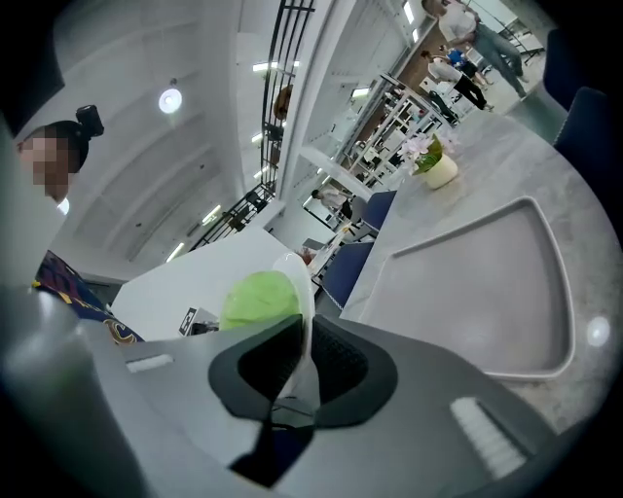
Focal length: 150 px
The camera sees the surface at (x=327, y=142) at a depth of 408 cm.
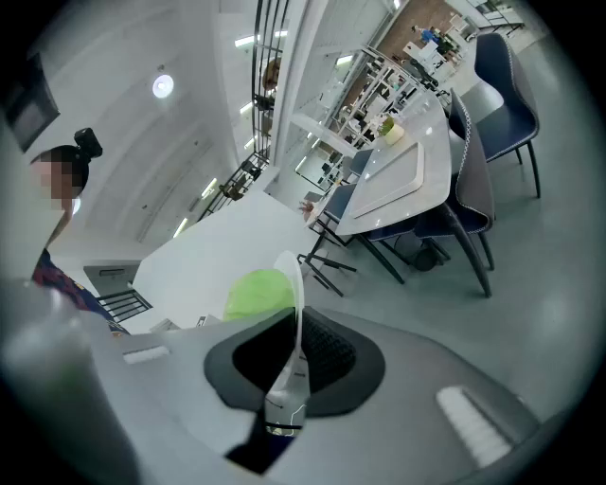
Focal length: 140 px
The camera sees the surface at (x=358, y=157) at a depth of 118 cm.
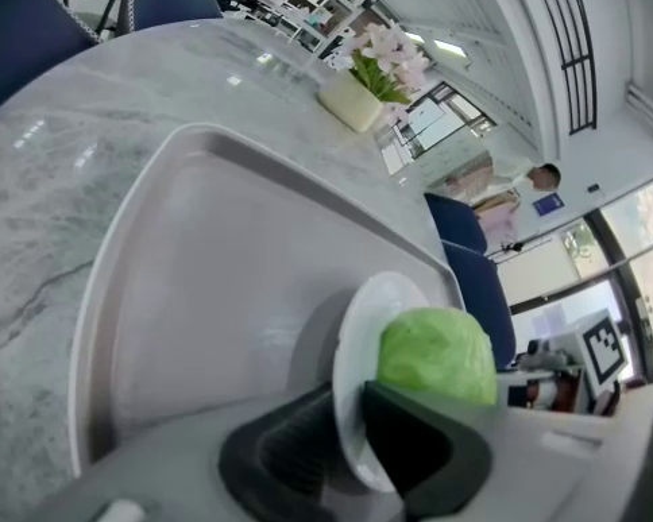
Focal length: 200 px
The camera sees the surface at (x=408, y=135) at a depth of 418 cm.
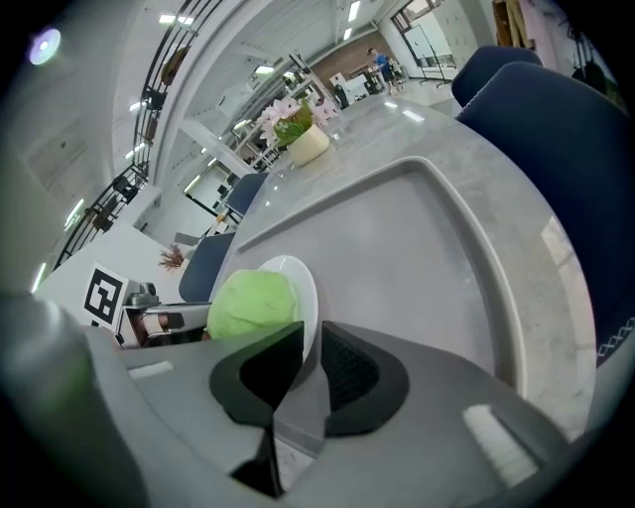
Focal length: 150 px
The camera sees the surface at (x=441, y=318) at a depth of 8 cm.
